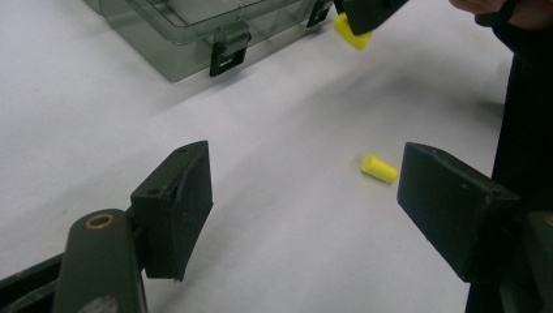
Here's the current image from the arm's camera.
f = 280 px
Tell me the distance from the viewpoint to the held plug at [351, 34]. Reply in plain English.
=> Approximately 6.1 in.
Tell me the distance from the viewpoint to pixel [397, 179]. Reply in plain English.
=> Approximately 7.9 in.
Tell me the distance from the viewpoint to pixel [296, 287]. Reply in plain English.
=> Approximately 5.4 in.
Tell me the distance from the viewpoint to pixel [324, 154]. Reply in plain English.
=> Approximately 7.4 in.
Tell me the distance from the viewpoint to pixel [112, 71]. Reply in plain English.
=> Approximately 6.3 in.
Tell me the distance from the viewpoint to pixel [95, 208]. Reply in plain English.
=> Approximately 4.8 in.
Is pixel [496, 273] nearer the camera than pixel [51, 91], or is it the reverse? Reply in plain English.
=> Pixel [496, 273], I think.
